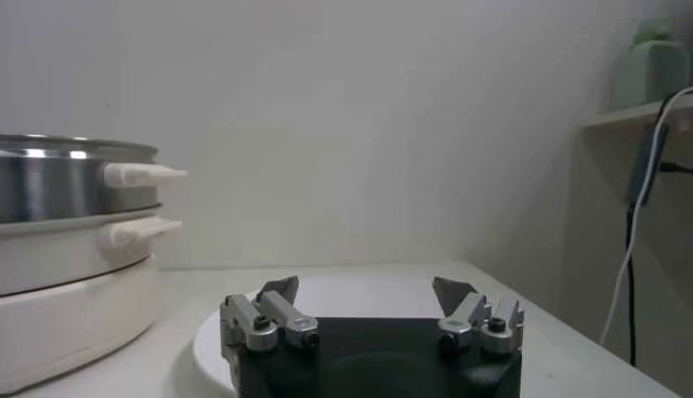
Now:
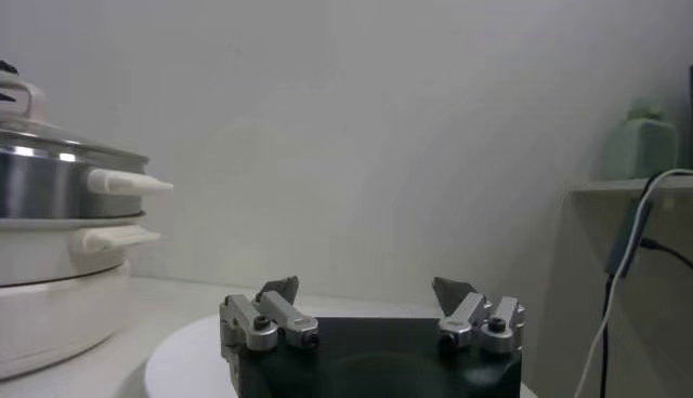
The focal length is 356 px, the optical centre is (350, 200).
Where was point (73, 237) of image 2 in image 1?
[100, 233]
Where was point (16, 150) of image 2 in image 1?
[28, 153]
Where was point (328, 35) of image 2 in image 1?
out of view
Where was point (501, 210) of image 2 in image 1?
[512, 156]
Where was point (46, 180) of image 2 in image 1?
[62, 179]
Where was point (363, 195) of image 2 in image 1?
[372, 160]
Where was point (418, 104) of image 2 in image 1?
[415, 59]
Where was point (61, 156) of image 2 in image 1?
[72, 154]
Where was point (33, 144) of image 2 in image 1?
[42, 145]
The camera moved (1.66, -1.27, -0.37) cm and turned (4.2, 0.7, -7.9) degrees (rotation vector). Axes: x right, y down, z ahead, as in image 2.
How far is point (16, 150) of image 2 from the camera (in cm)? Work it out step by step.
In image 1: (28, 153)
Lens distortion: small
With the camera's turn undone = (28, 153) rotated by (-4.2, -0.7, 7.9) degrees = (32, 135)
Shift in x = 32 − 16 = 16 px
Pixels from centre = 32 − 350 = -318 px
Depth = (focal length × move right − pixels from centre × move ahead) / shift = (356 × 1.66 − (-318) × (-0.37)) / 16 = (590.96 − 117.66) / 16 = 473.3 / 16 = 29.6 cm
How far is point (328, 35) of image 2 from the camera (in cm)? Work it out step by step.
In image 1: out of view, so can't triangulate
Depth by eye ≈ 72.2 cm
